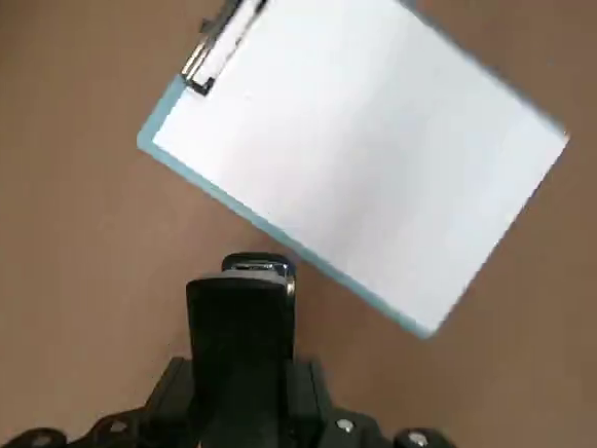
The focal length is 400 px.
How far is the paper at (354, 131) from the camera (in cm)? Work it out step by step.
Physical size ≈ 31.2 cm
Edge pixels: (201, 27), (504, 232)
Size in the image = √((504 - 201)² + (232 - 27)²) = 366 px
Distance = focal length × physical size / size in the image = 400 × 31.2 / 366 = 34.1 cm
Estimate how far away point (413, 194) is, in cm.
34.2
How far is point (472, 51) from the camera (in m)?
0.335
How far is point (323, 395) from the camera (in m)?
0.120
